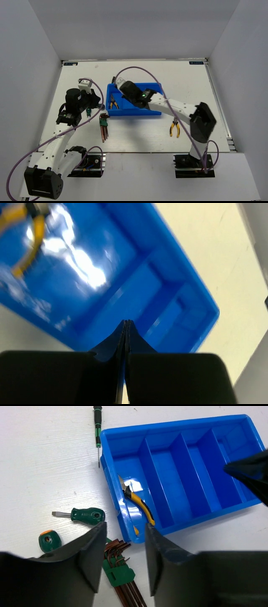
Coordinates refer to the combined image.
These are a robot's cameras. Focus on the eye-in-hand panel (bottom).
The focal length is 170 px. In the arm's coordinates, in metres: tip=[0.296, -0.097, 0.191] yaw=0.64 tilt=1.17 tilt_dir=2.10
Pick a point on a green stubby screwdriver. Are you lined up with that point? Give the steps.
Green stubby screwdriver: pixel (86, 516)
Spot straight below the gripper: (105, 541)
Gap right in the picture ≈ -0.040 m
Gap up in the picture ≈ 0.042 m
Picture right, in the arm's axes = (cos(yaw), sin(yaw)) = (cos(0.64), sin(0.64)) = (0.802, 0.597)
Picture up, in the arm's axes = (-sin(yaw), cos(yaw)) = (-0.597, 0.802)
Move = gap right · picture right + gap up · picture up = -0.040 · (0.802, 0.597) + 0.042 · (-0.597, 0.802) = (-0.057, 0.010) m
Target = tip + move = (0.296, -0.097) + (-0.057, 0.010) = (0.239, -0.087) m
Length of the move = √((-0.057)² + 0.010²) = 0.058 m
Lined up (within 0.02 m)? 0.058 ≥ 0.02, so no
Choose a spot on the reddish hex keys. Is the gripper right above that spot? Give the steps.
Reddish hex keys: pixel (122, 574)
Spot straight below the gripper: (105, 541)
Gap right in the picture ≈ 0.031 m
Gap up in the picture ≈ -0.059 m
Picture right, in the arm's axes = (cos(yaw), sin(yaw)) = (cos(0.64), sin(0.64)) = (0.802, 0.597)
Picture up, in the arm's axes = (-sin(yaw), cos(yaw)) = (-0.597, 0.802)
Move = gap right · picture right + gap up · picture up = 0.031 · (0.802, 0.597) + (-0.059) · (-0.597, 0.802) = (0.060, -0.029) m
Target = tip + move = (0.296, -0.097) + (0.060, -0.029) = (0.356, -0.126) m
Length of the move = √(0.060² + (-0.029)²) = 0.067 m
Lined up (within 0.02 m)? 0.067 ≥ 0.02, so no
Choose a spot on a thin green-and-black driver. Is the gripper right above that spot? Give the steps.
Thin green-and-black driver: pixel (97, 429)
Spot straight below the gripper: (105, 541)
Gap right in the picture ≈ -0.031 m
Gap up in the picture ≈ 0.240 m
Picture right, in the arm's axes = (cos(yaw), sin(yaw)) = (cos(0.64), sin(0.64)) = (0.802, 0.597)
Picture up, in the arm's axes = (-sin(yaw), cos(yaw)) = (-0.597, 0.802)
Move = gap right · picture right + gap up · picture up = -0.031 · (0.802, 0.597) + 0.240 · (-0.597, 0.802) = (-0.168, 0.174) m
Target = tip + move = (0.296, -0.097) + (-0.168, 0.174) = (0.128, 0.077) m
Length of the move = √((-0.168)² + 0.174²) = 0.242 m
Lined up (within 0.02 m)? 0.242 ≥ 0.02, so no
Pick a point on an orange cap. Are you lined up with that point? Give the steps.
Orange cap: pixel (46, 532)
Spot straight below the gripper: (105, 541)
Gap right in the picture ≈ -0.102 m
Gap up in the picture ≈ 0.010 m
Picture right, in the arm's axes = (cos(yaw), sin(yaw)) = (cos(0.64), sin(0.64)) = (0.802, 0.597)
Picture up, in the arm's axes = (-sin(yaw), cos(yaw)) = (-0.597, 0.802)
Move = gap right · picture right + gap up · picture up = -0.102 · (0.802, 0.597) + 0.010 · (-0.597, 0.802) = (-0.088, -0.053) m
Target = tip + move = (0.296, -0.097) + (-0.088, -0.053) = (0.208, -0.150) m
Length of the move = √((-0.088)² + (-0.053)²) = 0.103 m
Lined up (within 0.02 m)? 0.103 ≥ 0.02, so no
